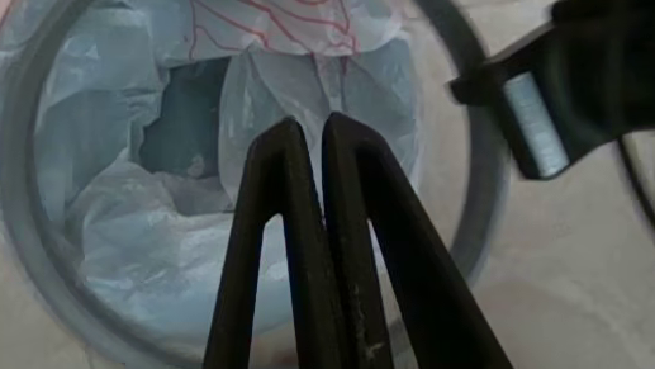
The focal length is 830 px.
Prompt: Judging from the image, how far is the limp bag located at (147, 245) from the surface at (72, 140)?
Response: 3.4 inches.

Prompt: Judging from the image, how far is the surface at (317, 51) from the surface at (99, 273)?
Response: 7.2 inches.

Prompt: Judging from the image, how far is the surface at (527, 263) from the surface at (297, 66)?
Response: 17.3 inches.

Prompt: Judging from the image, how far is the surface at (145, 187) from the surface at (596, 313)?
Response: 23.3 inches.

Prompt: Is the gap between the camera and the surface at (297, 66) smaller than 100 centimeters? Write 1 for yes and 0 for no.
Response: 1

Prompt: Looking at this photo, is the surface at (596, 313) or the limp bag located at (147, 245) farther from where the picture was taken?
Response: The surface at (596, 313).

